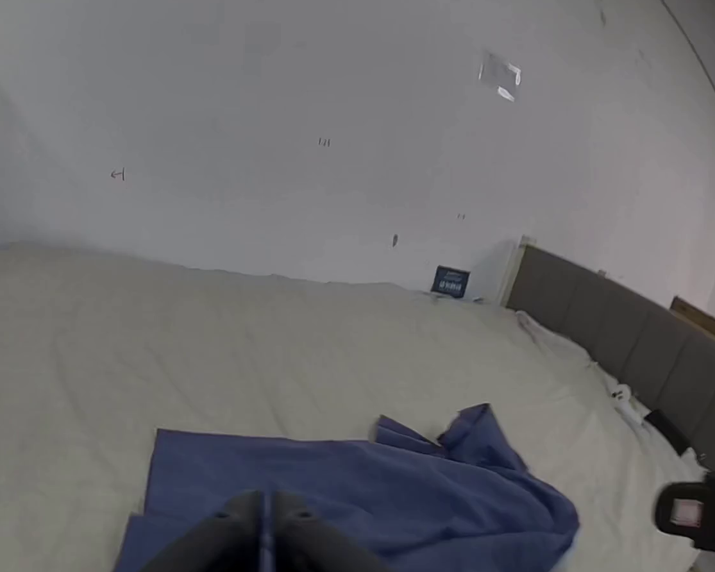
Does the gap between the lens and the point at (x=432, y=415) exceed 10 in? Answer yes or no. Yes.
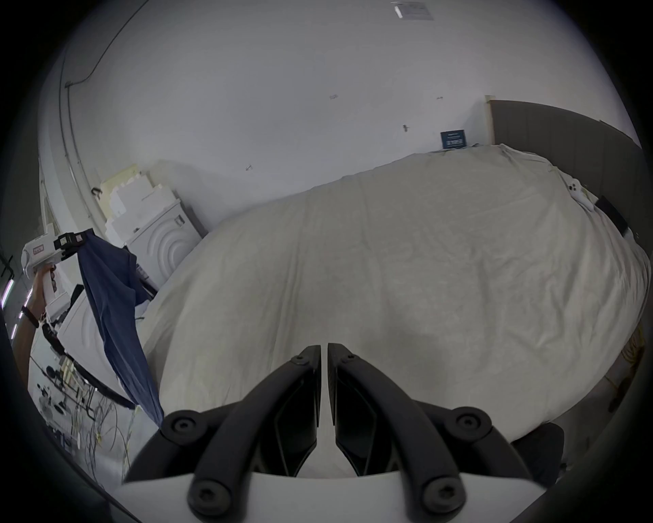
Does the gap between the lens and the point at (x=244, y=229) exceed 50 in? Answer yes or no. No.
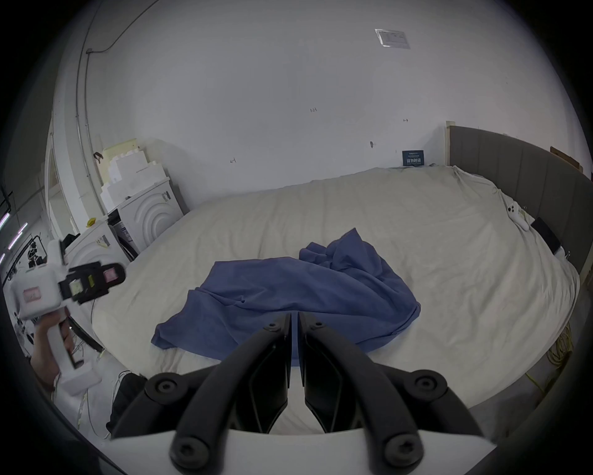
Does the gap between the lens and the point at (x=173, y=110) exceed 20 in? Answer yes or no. Yes.
